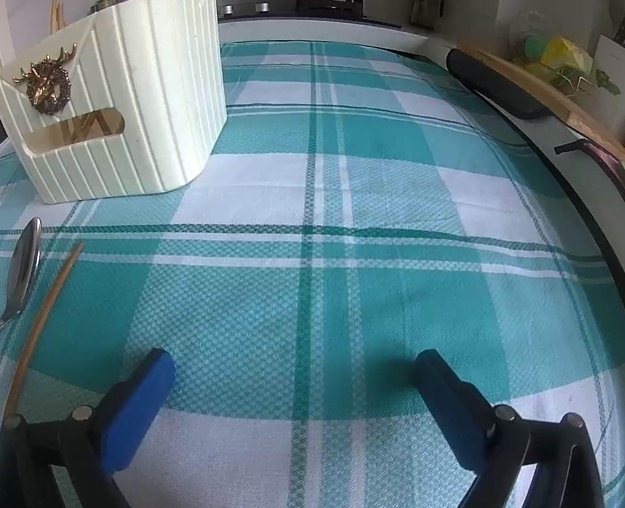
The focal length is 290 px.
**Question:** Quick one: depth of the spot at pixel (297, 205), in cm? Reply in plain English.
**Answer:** The spot at pixel (297, 205) lies at roughly 16.6 centimetres from the camera.

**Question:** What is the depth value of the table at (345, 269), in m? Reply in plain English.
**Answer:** Measured from the camera, the table at (345, 269) is 0.139 metres away.

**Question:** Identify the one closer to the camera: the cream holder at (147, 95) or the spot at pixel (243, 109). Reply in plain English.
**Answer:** Comparing how far the cream holder at (147, 95) and the spot at pixel (243, 109) are from the camera, the nearer is the cream holder at (147, 95).

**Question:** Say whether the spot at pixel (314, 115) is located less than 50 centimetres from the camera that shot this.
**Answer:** Yes.

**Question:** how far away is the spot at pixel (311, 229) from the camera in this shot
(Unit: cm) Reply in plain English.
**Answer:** The estimated depth of the spot at pixel (311, 229) from the camera is 15.5 centimetres.

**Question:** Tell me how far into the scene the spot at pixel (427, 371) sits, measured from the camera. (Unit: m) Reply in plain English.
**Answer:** The camera sees the spot at pixel (427, 371) at a depth of 0.093 metres.

